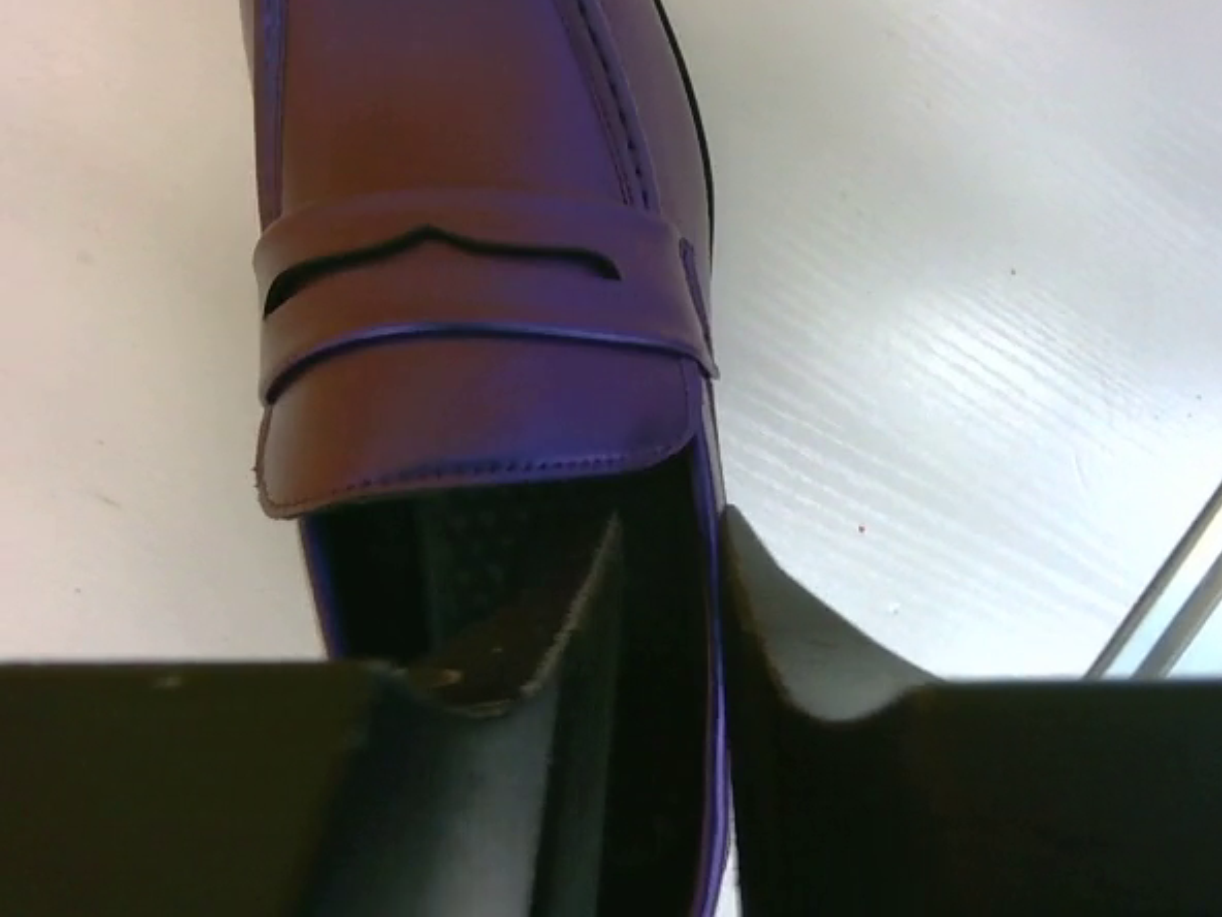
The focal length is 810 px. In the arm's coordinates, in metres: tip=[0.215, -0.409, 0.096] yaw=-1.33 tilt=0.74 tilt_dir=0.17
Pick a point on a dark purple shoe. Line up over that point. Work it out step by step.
Dark purple shoe: at (484, 172)
Going straight down, the gripper lands at: (661, 520)
Offset right in the picture ≈ -0.032 m
Offset up in the picture ≈ 0.064 m
Picture right, in the arm's axes = (cos(yaw), sin(yaw)) = (cos(-1.33), sin(-1.33)) = (0.238, -0.971)
Picture up, in the arm's axes = (-sin(yaw), cos(yaw)) = (0.971, 0.238)
Move = offset right · picture right + offset up · picture up = -0.032 · (0.238, -0.971) + 0.064 · (0.971, 0.238) = (0.055, 0.046) m
Goal = tip + move = (0.215, -0.409) + (0.055, 0.046) = (0.270, -0.363) m
Length of the move = √(0.055² + 0.046²) = 0.072 m
Lined up already (within 0.02 m)? 0.072 ≥ 0.02, so no
